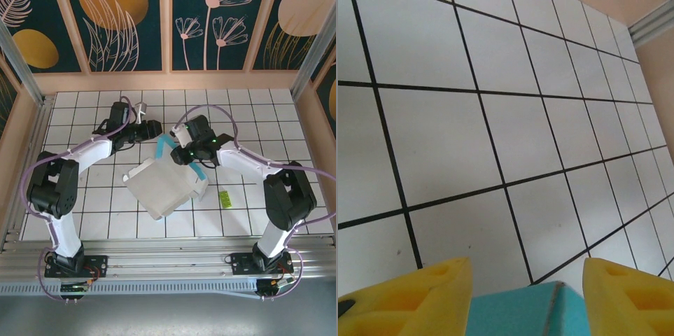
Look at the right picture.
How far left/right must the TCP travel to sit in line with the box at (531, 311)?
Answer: right: 0.2cm
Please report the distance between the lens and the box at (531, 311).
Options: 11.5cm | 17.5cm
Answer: 11.5cm
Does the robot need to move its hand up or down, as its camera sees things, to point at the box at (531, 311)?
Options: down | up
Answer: down
